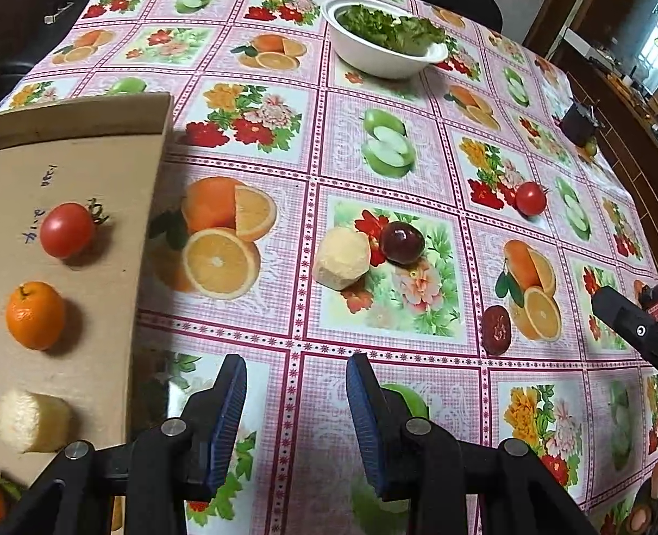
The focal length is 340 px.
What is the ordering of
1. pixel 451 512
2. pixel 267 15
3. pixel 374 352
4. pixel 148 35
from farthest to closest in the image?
pixel 267 15, pixel 148 35, pixel 374 352, pixel 451 512

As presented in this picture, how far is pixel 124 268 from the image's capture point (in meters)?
0.167

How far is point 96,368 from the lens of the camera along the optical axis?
137mm

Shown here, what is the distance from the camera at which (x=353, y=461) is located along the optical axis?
0.502ft

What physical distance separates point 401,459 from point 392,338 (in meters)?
0.123

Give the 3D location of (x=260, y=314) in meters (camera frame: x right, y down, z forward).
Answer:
(-0.037, 0.026, 0.180)

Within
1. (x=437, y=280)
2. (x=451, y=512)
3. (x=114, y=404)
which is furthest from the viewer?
(x=437, y=280)

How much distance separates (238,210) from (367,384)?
5.90 inches

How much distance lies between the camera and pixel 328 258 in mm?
179

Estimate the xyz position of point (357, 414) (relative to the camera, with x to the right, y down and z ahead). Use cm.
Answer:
(1.0, 4.5, 9.7)

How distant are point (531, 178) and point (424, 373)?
0.265m

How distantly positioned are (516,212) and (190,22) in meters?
0.428

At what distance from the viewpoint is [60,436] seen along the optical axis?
4.16 inches

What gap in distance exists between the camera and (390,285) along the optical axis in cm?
20.9

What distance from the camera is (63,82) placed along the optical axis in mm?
231

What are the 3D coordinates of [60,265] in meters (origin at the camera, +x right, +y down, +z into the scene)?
(-0.160, -0.003, 0.154)

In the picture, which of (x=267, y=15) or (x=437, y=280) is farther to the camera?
(x=267, y=15)

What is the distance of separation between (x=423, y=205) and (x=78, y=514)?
262 millimetres

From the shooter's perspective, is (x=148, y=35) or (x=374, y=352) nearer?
(x=374, y=352)

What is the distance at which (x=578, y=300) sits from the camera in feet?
0.817

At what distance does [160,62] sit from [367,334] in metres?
0.327

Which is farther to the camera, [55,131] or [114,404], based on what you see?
[55,131]

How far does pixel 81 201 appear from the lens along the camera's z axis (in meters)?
0.177
